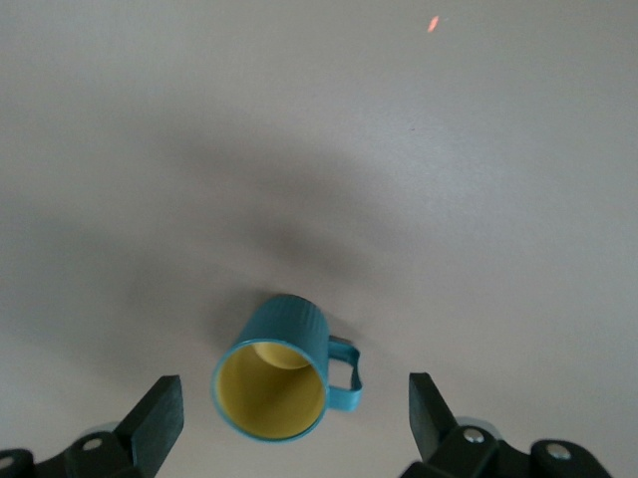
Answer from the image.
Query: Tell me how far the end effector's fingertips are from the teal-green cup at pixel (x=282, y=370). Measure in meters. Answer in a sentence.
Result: The teal-green cup at pixel (x=282, y=370) is 0.203 m away.
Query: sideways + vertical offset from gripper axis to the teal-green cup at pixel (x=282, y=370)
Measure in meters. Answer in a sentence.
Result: The alignment correction needed for the teal-green cup at pixel (x=282, y=370) in the gripper frame is 0.023 m left and 0.083 m down.
